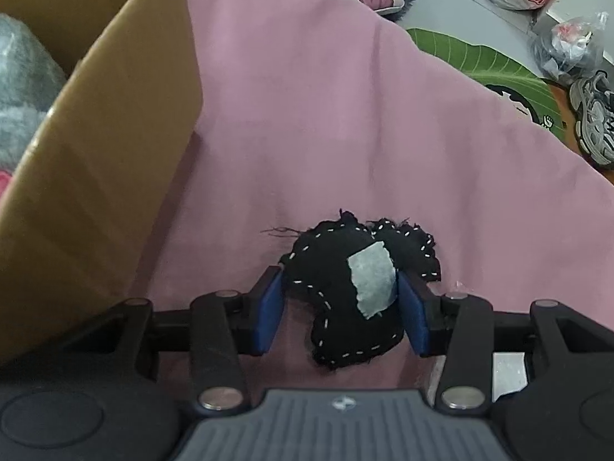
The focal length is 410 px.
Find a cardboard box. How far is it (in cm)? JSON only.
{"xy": [73, 220], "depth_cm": 7.8}
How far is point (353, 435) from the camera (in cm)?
5.2
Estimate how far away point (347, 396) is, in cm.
6.1
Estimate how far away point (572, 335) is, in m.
0.080
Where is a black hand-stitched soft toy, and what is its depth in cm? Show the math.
Pixel: (342, 265)
Endpoints: (340, 215), (392, 347)
Apparent size = sqrt((392 - 340)^2 + (347 - 215)^2) = 142 px
Real size ≈ 5.1 cm
Distance from the camera = focal length * real size / apparent size = 410 * 5.1 / 142 = 14.7 cm
